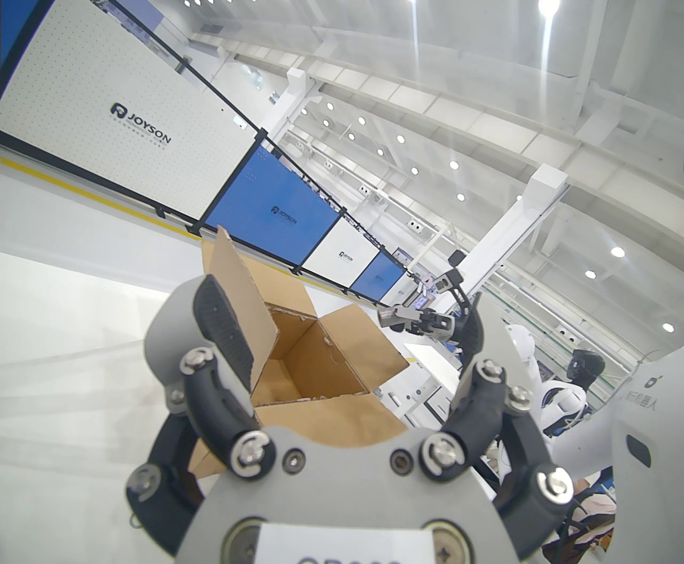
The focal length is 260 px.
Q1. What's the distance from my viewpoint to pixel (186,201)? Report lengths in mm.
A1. 2289 mm.

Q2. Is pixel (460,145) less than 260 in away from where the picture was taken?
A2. no

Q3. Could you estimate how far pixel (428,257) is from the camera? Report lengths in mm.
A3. It's about 8975 mm away.

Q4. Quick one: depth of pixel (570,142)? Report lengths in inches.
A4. 261.2 in, roughly.

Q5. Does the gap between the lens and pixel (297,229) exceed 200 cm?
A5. yes

